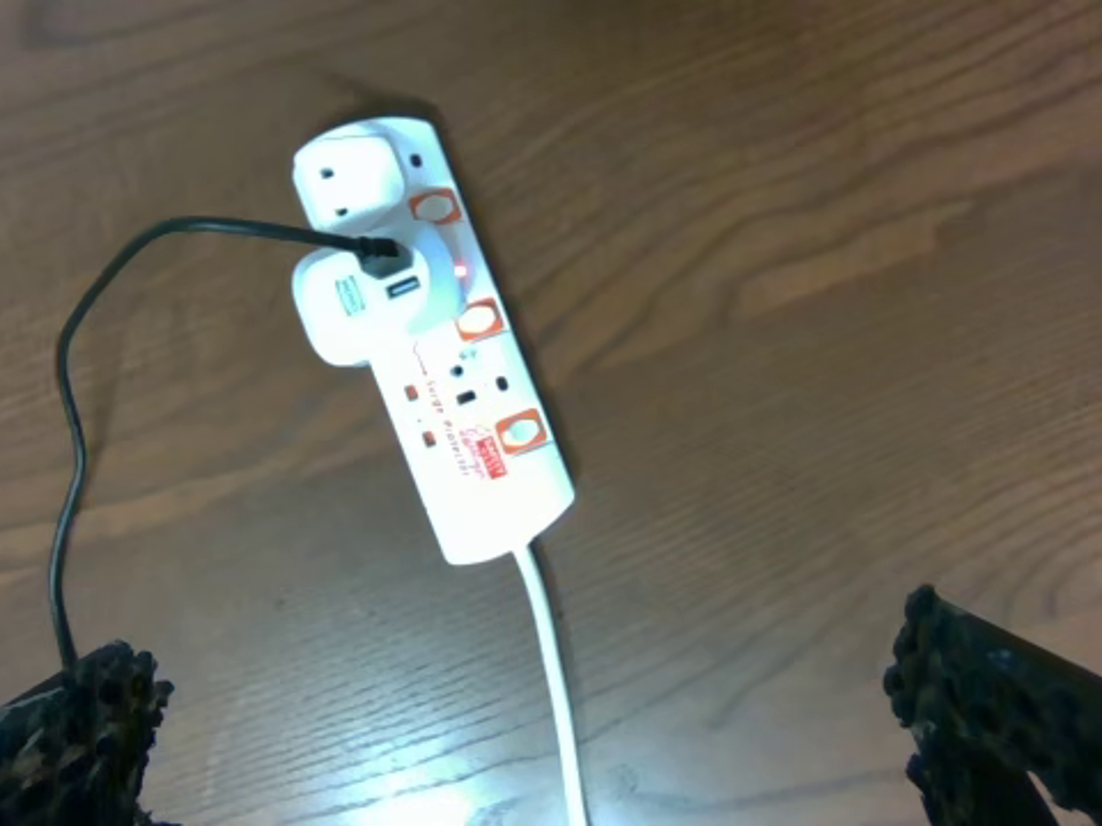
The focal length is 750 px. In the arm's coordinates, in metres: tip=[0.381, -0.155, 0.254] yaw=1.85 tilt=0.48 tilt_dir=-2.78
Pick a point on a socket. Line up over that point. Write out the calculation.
Socket: at (435, 379)
Where the gripper would land: (519, 513)
Offset right in the picture ≈ -0.038 m
Offset up in the picture ≈ 0.060 m
Picture right, in the arm's axes = (cos(yaw), sin(yaw)) = (cos(1.85), sin(1.85)) = (-0.276, 0.961)
Picture up, in the arm's axes = (-sin(yaw), cos(yaw)) = (-0.961, -0.276)
Move = offset right × picture right + offset up × picture up = -0.038 × (-0.276, 0.961) + 0.060 × (-0.961, -0.276) = (-0.047, -0.053) m
New position = tip + move = (0.381, -0.155) + (-0.047, -0.053) = (0.334, -0.208) m
Length of the move = √((-0.047)² + (-0.053)²) = 0.071 m
Lined up already (within 0.02 m)? 0.071 ≥ 0.02, so no
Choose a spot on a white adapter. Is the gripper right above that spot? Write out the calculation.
White adapter: at (352, 294)
Where the gripper would land: (519, 513)
Offset right in the picture ≈ -0.067 m
Offset up in the picture ≈ 0.091 m
Picture right, in the arm's axes = (cos(yaw), sin(yaw)) = (cos(1.85), sin(1.85)) = (-0.276, 0.961)
Picture up, in the arm's axes = (-sin(yaw), cos(yaw)) = (-0.961, -0.276)
Move = offset right × picture right + offset up × picture up = -0.067 × (-0.276, 0.961) + 0.091 × (-0.961, -0.276) = (-0.069, -0.090) m
New position = tip + move = (0.381, -0.155) + (-0.069, -0.090) = (0.312, -0.245) m
Length of the move = √((-0.069)² + (-0.090)²) = 0.113 m
Lined up (within 0.02 m)? 0.113 ≥ 0.02, so no
